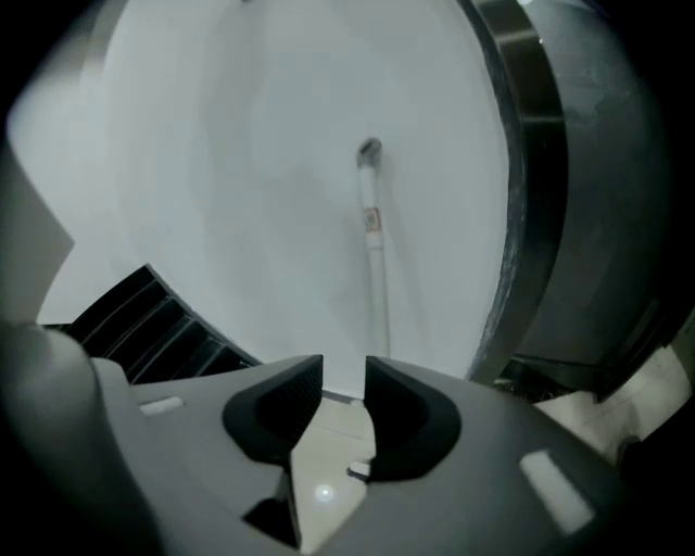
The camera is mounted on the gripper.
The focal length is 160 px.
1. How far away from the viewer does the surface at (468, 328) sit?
27.9 centimeters
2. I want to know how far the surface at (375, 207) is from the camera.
23.2 centimeters
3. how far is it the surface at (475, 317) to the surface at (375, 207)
27.6 centimeters
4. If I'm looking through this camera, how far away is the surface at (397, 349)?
36.3 centimeters
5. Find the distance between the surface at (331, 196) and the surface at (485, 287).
30.7 centimeters
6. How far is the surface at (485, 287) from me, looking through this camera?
24.0 centimeters
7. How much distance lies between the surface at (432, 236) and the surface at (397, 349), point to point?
27.0 centimeters
